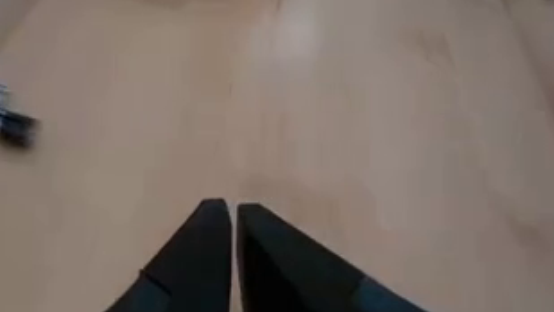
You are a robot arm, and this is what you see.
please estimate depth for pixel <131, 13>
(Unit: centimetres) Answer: approx. 27.2 centimetres
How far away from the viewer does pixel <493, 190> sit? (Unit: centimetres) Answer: approx. 23.8 centimetres
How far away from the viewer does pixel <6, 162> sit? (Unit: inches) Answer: approx. 7.2 inches
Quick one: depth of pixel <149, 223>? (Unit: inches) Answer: approx. 7.1 inches
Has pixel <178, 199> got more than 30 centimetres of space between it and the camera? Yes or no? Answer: no
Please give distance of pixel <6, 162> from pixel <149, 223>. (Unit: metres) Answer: approx. 0.054 metres
